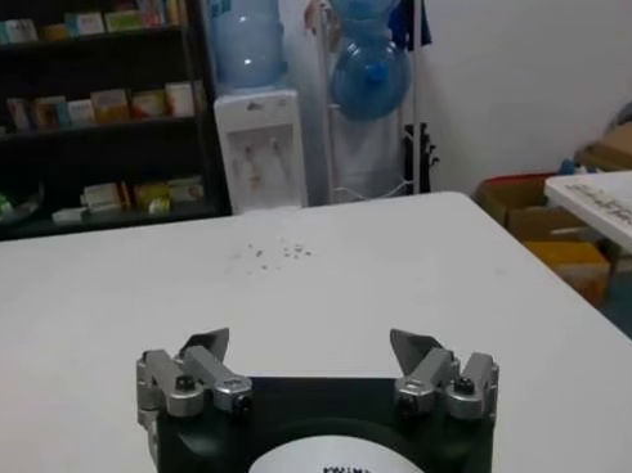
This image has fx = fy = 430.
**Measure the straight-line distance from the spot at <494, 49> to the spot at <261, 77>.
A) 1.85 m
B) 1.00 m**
B

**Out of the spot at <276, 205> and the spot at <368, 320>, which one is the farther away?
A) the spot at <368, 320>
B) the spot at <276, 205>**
B

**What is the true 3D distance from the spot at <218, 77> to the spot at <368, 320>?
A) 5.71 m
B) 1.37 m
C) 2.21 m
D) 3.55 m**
B

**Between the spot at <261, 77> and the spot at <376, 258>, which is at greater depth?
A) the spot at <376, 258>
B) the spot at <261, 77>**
B

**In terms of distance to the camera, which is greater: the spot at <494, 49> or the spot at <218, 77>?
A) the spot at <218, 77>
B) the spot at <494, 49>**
B

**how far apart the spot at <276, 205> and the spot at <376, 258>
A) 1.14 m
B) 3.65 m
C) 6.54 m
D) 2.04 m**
A

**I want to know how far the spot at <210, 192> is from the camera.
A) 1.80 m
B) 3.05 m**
A

